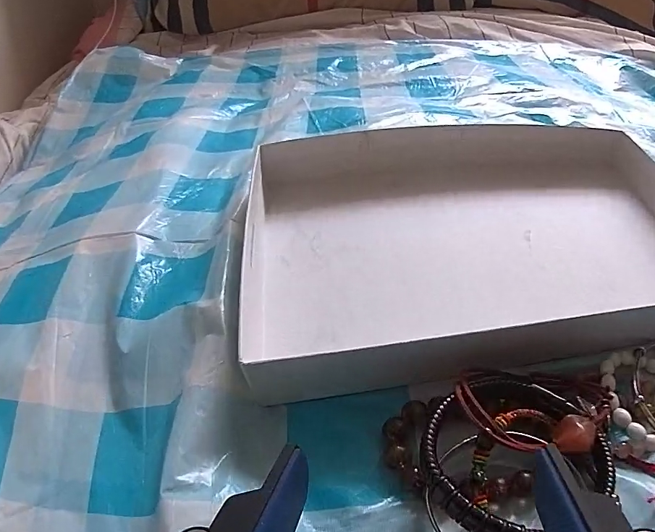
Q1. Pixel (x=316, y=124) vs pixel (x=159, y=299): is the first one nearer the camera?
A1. No

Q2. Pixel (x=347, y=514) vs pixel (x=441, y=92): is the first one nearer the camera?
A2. Yes

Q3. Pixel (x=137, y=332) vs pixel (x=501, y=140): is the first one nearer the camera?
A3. Yes

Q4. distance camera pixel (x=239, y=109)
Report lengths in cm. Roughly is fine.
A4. 51

